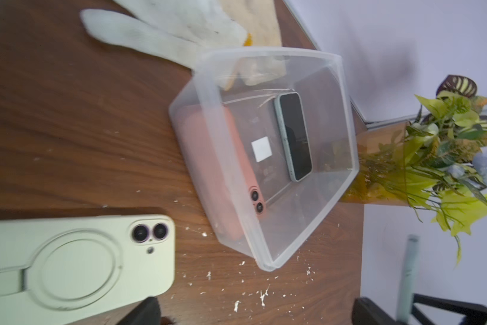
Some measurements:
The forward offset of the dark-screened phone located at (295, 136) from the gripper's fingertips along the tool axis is 31.5 cm.
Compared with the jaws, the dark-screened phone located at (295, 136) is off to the right.
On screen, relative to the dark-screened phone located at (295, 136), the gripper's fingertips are lower.
